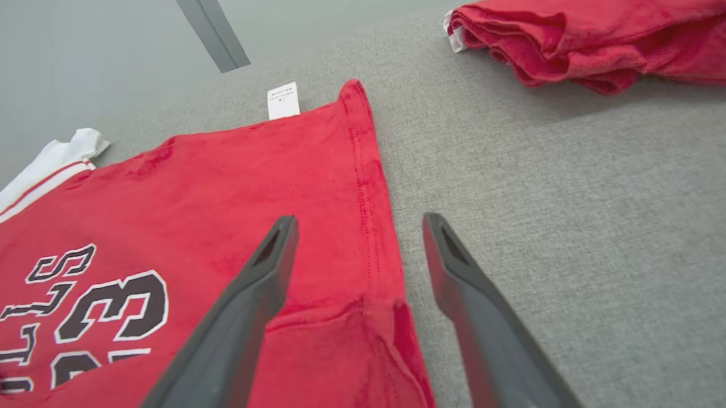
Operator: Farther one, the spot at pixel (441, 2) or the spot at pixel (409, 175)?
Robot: The spot at pixel (441, 2) is farther.
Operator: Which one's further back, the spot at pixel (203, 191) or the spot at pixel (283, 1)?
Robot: Farther: the spot at pixel (283, 1)
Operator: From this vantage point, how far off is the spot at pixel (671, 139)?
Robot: Maybe 17.9 cm.
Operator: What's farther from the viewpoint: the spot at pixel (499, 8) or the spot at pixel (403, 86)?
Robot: The spot at pixel (403, 86), I'd say.
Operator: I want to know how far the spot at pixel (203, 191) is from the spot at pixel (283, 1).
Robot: Roughly 52.6 cm.
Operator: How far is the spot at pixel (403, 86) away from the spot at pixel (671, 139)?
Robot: Somewhere around 17.3 cm.
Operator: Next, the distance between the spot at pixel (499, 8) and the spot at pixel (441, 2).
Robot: Around 50.4 cm, point to point.
